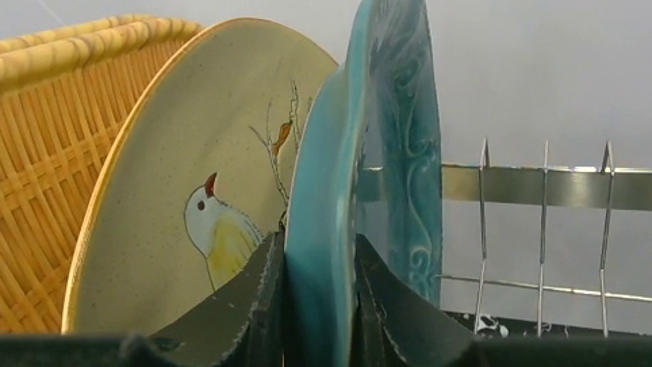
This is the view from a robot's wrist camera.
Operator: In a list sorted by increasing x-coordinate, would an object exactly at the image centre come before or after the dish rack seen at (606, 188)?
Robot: before
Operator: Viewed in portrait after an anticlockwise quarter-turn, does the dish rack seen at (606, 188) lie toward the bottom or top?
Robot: top
